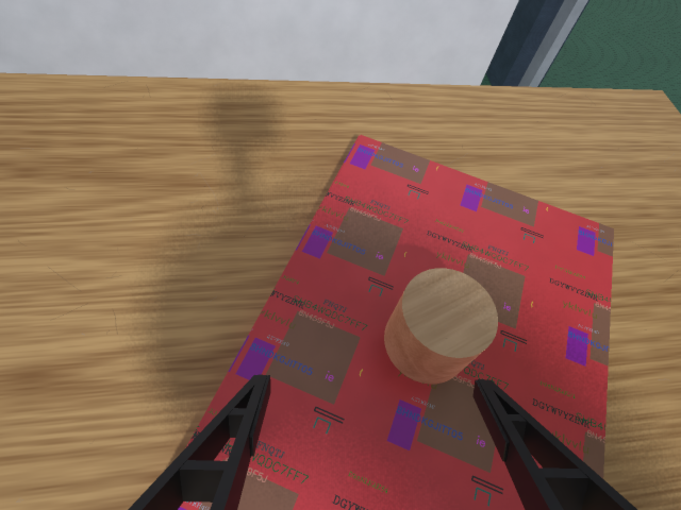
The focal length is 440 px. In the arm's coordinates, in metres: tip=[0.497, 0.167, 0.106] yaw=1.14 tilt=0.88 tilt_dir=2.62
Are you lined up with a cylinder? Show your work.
Cylinder: at (439, 325)
Going straight down, the gripper lands at: (342, 431)
Error right in the image ≈ 0.035 m
Error up in the image ≈ 0.036 m
Image right, in the arm's axes = (cos(yaw), sin(yaw)) = (cos(1.14), sin(1.14)) = (0.418, 0.909)
Image up, in the arm's axes = (-sin(yaw), cos(yaw)) = (-0.909, 0.418)
Move = error right × image right + error up × image up = 0.035 × (0.418, 0.909) + 0.036 × (-0.909, 0.418) = (-0.018, 0.047) m
New position = tip + move = (0.497, 0.167) + (-0.018, 0.047) = (0.479, 0.214) m
Distance to move = √((-0.018)² + 0.047²) = 0.050 m
Lined up (within 0.02 m)? 0.050 ≥ 0.02, so no
